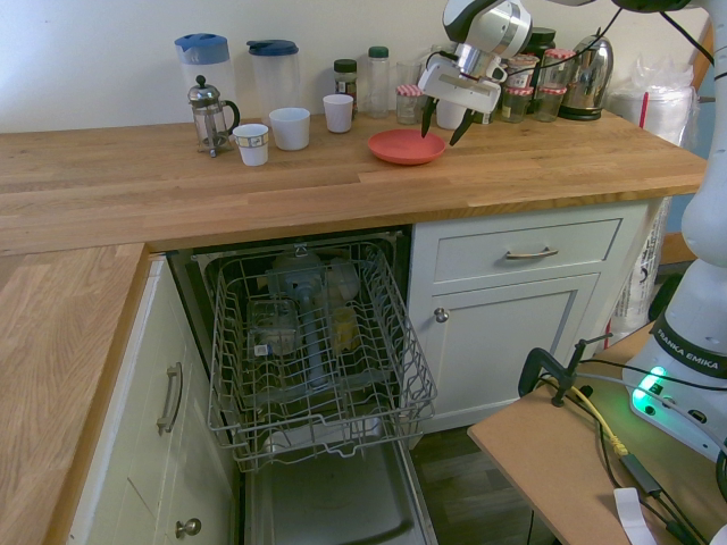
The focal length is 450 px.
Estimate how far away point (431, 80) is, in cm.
100.9
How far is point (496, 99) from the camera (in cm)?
106.7
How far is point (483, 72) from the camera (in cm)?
100.1
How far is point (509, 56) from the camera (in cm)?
91.9
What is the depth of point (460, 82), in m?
1.029
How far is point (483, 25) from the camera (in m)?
0.854
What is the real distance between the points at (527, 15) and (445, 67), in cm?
19.1
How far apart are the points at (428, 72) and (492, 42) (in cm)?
15.9
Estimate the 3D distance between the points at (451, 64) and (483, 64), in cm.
7.0
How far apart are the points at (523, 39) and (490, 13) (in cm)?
8.8
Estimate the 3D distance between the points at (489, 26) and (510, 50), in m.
0.074
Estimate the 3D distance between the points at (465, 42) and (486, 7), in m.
0.097
